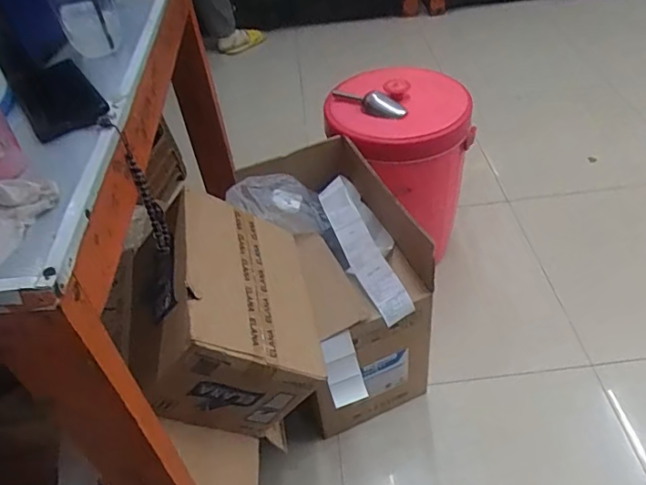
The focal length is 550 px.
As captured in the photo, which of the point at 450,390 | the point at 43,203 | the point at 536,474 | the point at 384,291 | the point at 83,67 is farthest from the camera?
the point at 450,390

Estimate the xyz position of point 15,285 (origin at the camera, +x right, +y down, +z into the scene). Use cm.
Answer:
(-23.2, 3.3, 41.2)

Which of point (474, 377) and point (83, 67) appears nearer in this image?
point (83, 67)

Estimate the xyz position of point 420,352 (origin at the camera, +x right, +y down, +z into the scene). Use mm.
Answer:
(201, 227, 1128)

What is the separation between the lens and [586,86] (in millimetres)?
2141

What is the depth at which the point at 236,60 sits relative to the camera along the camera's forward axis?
9.151 ft

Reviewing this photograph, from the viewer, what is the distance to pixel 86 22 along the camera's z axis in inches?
28.05

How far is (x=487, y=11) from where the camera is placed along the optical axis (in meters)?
2.26

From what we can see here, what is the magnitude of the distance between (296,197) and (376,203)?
23.7 cm

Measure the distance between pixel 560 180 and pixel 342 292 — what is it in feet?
5.78

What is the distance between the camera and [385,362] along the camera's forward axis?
109.9 centimetres

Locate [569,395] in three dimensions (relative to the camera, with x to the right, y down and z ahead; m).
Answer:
(0.543, 0.337, 1.205)

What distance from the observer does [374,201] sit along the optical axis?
1.29 meters

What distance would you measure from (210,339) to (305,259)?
364mm

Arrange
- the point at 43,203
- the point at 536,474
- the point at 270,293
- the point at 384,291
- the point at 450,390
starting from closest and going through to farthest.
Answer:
the point at 43,203 → the point at 270,293 → the point at 384,291 → the point at 536,474 → the point at 450,390

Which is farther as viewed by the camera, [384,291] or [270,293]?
[384,291]

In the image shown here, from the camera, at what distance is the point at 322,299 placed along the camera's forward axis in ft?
3.32

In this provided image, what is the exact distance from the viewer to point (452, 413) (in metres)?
1.23

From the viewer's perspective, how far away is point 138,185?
61.8 cm

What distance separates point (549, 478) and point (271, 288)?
2.377 feet

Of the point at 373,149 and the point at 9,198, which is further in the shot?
the point at 373,149

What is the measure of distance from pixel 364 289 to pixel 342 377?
168 millimetres

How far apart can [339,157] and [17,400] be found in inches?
31.43
